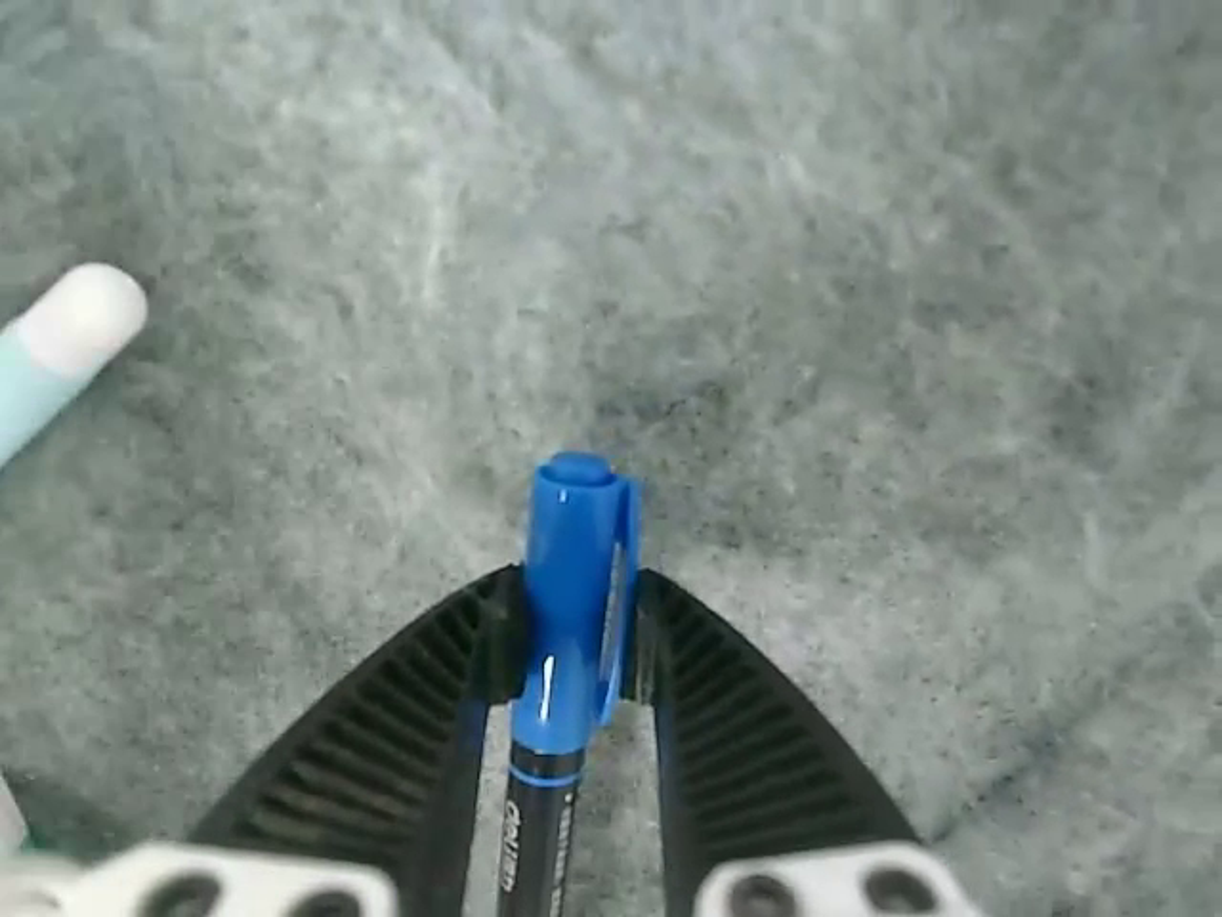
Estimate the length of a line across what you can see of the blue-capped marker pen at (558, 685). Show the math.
Physical span: about 1.4 cm
Endpoints: (526, 683), (619, 691)
Span in the image = sqrt((619 - 526)^2 + (691 - 683)^2) = 93 px
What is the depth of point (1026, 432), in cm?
12.9
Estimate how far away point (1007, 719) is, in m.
0.143
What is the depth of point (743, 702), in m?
0.103
